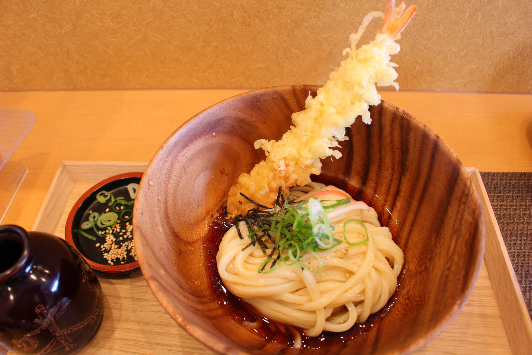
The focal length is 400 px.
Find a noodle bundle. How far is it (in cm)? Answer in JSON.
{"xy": [322, 273], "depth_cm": 30.5}
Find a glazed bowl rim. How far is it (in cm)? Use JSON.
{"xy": [70, 228], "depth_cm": 36.0}
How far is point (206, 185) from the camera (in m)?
0.371
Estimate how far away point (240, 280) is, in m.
0.304
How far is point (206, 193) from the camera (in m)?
0.371
